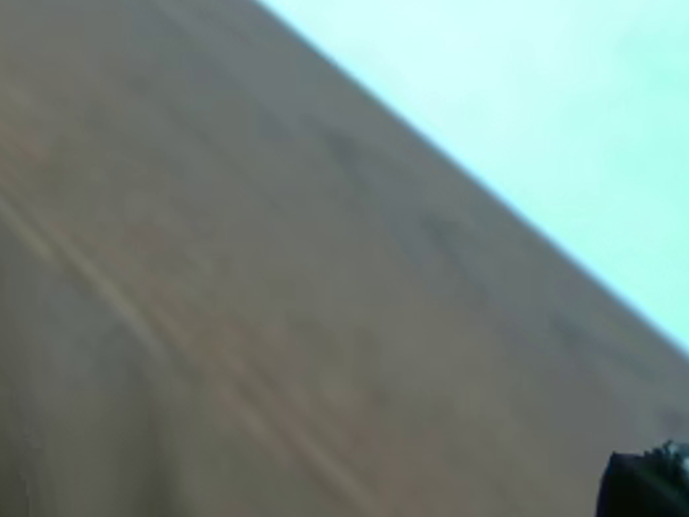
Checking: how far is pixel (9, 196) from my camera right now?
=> 37.0 centimeters
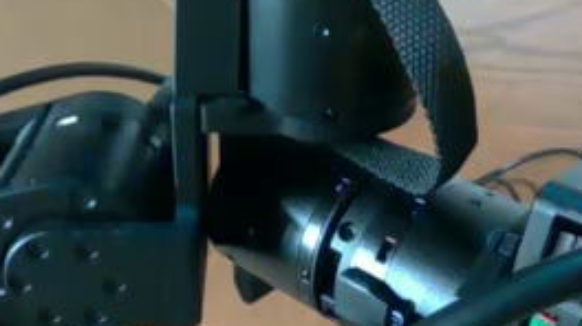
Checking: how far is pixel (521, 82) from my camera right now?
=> 66.0 centimeters
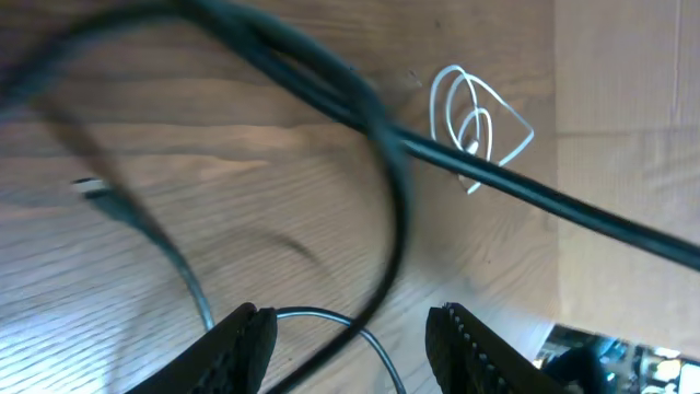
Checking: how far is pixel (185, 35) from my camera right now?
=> 17.9 centimeters
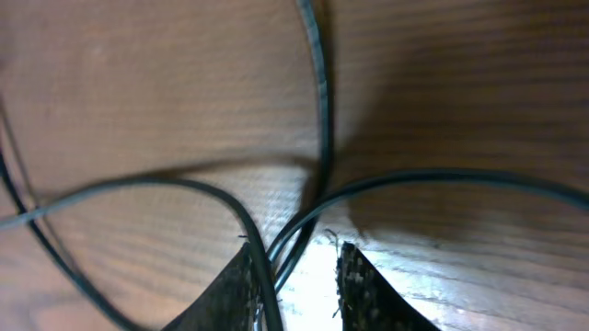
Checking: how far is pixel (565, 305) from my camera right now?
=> 9.2 centimeters
